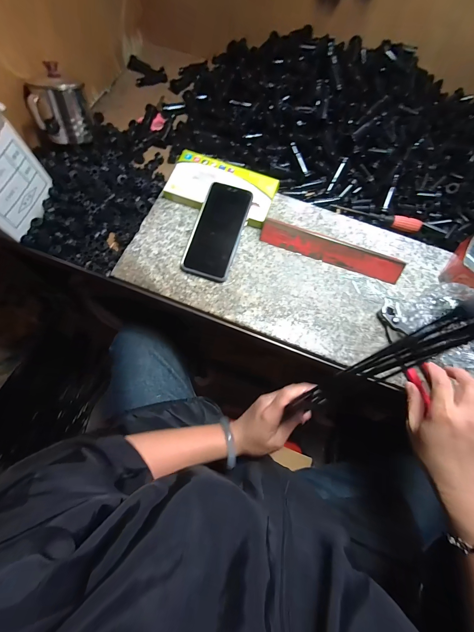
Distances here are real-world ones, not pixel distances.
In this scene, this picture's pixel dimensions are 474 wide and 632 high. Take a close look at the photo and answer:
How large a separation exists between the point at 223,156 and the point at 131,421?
1.693 feet

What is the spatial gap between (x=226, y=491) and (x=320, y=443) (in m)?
0.688

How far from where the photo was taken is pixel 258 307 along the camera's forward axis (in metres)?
0.403

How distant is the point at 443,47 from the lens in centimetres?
48.6

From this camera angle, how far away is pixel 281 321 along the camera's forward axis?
1.302 feet

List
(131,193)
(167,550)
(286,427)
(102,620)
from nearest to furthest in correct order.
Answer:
(102,620), (167,550), (286,427), (131,193)

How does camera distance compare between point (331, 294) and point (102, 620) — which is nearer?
point (102, 620)

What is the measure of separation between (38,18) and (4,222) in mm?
321

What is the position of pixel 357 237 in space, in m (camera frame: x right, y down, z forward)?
(0.210, -0.135, 0.456)

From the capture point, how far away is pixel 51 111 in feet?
1.391

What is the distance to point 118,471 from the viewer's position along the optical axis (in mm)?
312

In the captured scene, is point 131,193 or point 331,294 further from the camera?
point 131,193

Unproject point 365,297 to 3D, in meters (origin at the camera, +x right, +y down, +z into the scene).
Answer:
(0.204, -0.030, 0.417)

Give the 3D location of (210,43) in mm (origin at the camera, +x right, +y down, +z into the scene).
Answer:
(-59, -610, 589)

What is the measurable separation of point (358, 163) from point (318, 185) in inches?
3.32

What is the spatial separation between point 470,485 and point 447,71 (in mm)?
701

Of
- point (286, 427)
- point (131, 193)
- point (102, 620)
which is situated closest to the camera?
point (102, 620)

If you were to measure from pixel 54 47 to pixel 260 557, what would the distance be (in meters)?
0.754

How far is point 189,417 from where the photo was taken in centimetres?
49.6

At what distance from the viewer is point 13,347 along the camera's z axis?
1040 millimetres

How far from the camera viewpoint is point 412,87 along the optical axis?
1.576 feet

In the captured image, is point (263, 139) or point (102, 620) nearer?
point (102, 620)

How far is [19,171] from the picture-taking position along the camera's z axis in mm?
376
